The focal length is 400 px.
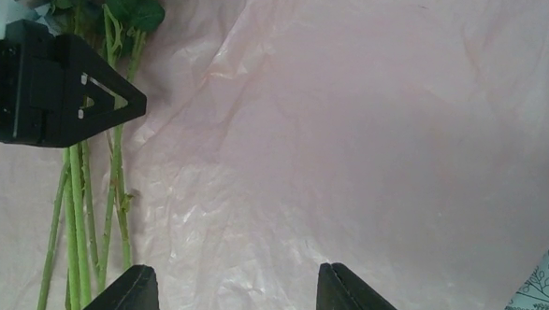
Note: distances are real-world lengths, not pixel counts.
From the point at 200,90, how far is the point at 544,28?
9.80 inches

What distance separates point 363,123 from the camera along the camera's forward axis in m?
0.290

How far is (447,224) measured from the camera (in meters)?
0.251

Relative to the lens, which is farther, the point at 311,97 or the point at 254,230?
the point at 311,97

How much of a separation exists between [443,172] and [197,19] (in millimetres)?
249

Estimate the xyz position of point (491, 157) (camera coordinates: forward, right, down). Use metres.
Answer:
(0.259, 0.132, 0.001)

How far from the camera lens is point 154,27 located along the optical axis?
36.7 centimetres

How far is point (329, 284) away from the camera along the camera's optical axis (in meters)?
0.091

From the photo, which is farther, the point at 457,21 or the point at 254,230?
the point at 457,21

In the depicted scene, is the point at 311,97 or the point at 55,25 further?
the point at 55,25

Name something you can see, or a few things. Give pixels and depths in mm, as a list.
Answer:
- stems (78, 204): 306 mm

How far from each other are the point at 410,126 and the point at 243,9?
16.4cm

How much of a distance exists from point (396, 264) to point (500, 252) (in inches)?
2.22

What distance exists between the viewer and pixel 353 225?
26.5 cm

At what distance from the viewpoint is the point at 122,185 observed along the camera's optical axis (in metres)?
0.311

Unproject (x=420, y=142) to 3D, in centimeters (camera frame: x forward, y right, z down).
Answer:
(27.4, 9.5, -0.9)

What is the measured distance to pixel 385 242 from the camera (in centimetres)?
25.6

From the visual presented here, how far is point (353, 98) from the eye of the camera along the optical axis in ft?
0.981
